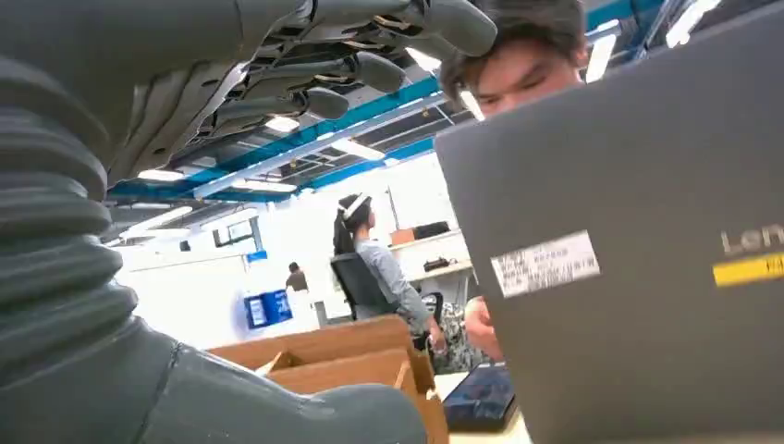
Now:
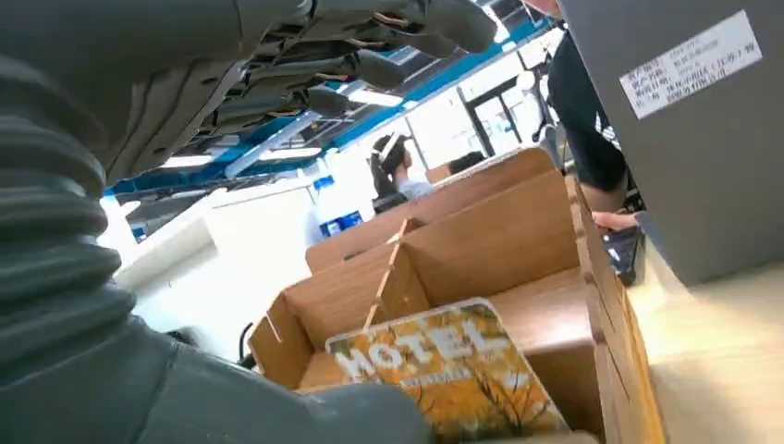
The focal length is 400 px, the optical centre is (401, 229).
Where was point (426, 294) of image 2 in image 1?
hidden
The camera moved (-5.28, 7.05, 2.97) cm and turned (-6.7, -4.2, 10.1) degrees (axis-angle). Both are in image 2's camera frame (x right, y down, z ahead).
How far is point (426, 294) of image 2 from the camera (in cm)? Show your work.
Same point in image 1: hidden, so can't triangulate
Depth: about 25.1 cm
